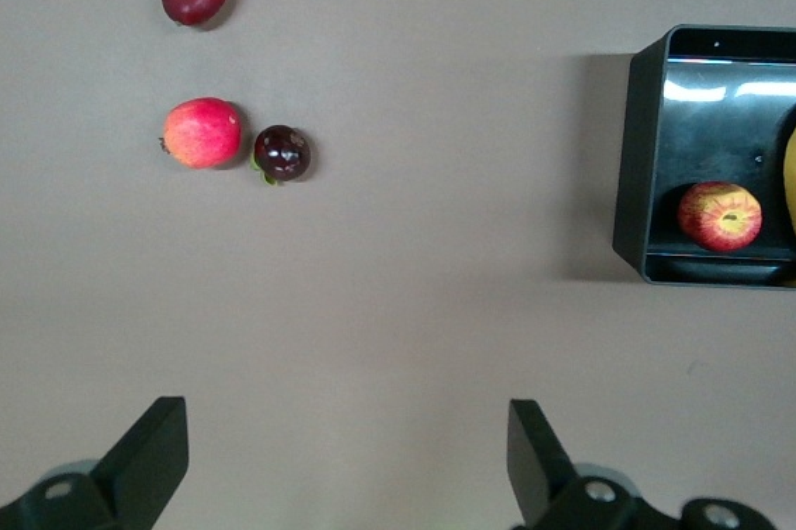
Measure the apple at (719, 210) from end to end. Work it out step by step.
Actual size: about 7.3 cm
Opposite edges: (719, 182), (719, 252)
Apparent size = 252 - 182 = 70 px
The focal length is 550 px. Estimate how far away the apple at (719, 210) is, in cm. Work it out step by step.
Distance from the camera = focal length * actual size / apparent size = 550 * 7.3 / 70 = 57.4 cm
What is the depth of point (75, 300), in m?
0.662
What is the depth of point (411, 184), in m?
0.620
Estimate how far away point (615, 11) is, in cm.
58.2
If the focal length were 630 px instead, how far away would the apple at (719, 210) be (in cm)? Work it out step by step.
Distance from the camera = focal length * actual size / apparent size = 630 * 7.3 / 70 = 65.7 cm
